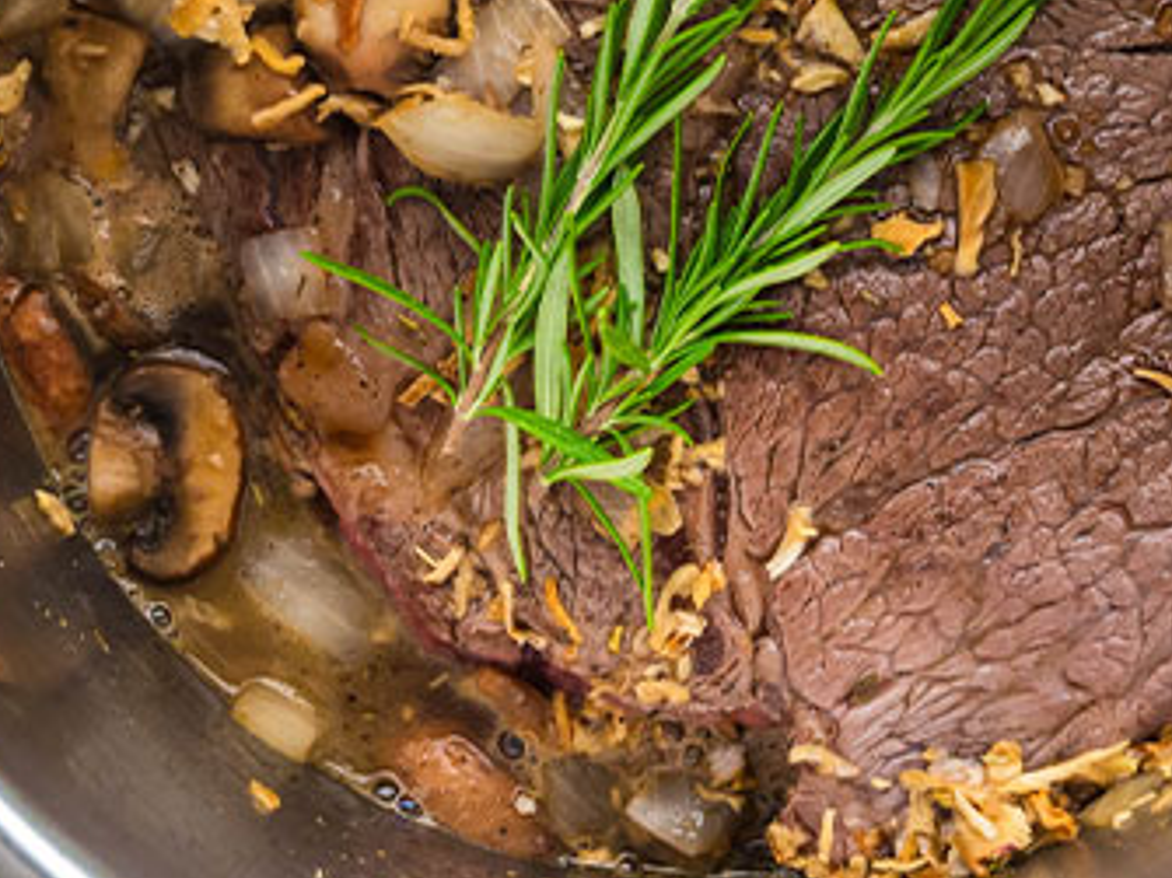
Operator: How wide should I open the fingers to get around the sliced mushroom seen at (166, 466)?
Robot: 0.022 m
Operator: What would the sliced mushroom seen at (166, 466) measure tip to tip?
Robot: 0.031 m
